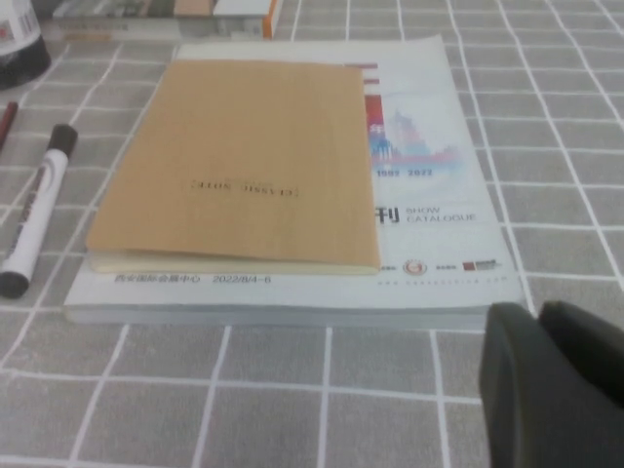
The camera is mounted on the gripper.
I need the actual distance from the spot at pixel (x=107, y=153) to the spot at pixel (x=376, y=408), not the on-screen one.
[A] 14 centimeters
[B] 25 centimeters
Answer: B
Hey, which is nearer the camera, the spot at pixel (x=59, y=143) or the spot at pixel (x=545, y=378)?
[A] the spot at pixel (x=545, y=378)
[B] the spot at pixel (x=59, y=143)
Answer: A
Which sits in front relative to the camera, the spot at pixel (x=457, y=318) or the spot at pixel (x=107, y=153)?
[A] the spot at pixel (x=107, y=153)
[B] the spot at pixel (x=457, y=318)
Answer: B
The spot at pixel (x=454, y=180) is how far from the camera?
[A] 20 centimeters
[B] 35 centimeters
Answer: B
What's the z-distance of the spot at pixel (x=526, y=232) from the camera?
[A] 33 centimeters
[B] 10 centimeters
[C] 18 centimeters
[D] 5 centimeters
Answer: A
does the spot at pixel (x=376, y=408) sit further than 40 centimeters away from the lens
[A] No
[B] Yes
Answer: A
